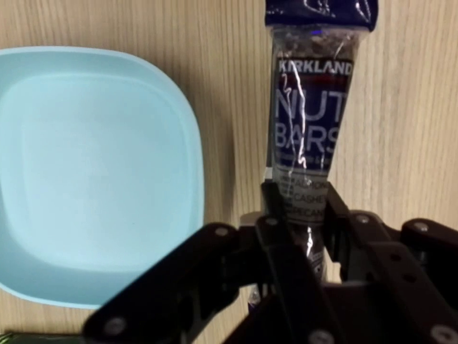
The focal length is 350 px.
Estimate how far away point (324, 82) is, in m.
0.131
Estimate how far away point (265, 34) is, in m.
0.238
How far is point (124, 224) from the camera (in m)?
0.279
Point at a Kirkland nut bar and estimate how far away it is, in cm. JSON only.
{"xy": [311, 108], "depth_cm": 13.5}
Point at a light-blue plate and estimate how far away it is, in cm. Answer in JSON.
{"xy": [92, 167], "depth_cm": 27.1}
